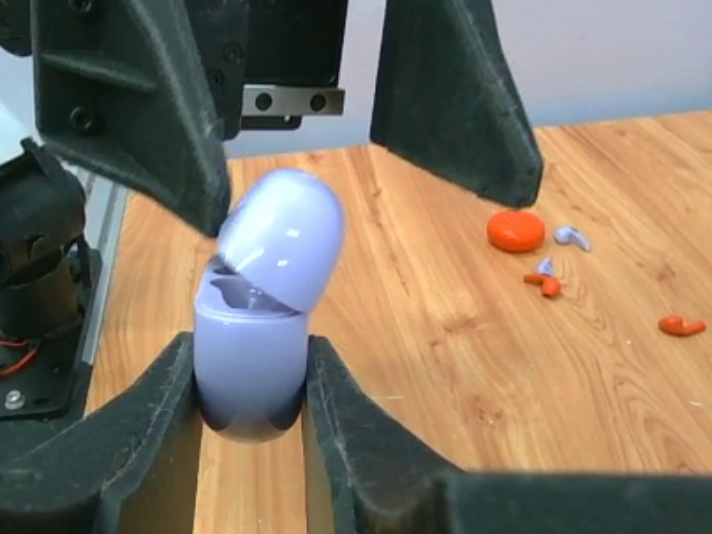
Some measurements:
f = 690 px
closest to lens, the point at (x=360, y=272) or the point at (x=342, y=423) ... the point at (x=342, y=423)
distance to the point at (x=178, y=237) minus distance to the point at (x=221, y=168) ... 0.513 m
distance camera to the point at (x=580, y=147) ... 0.777 m
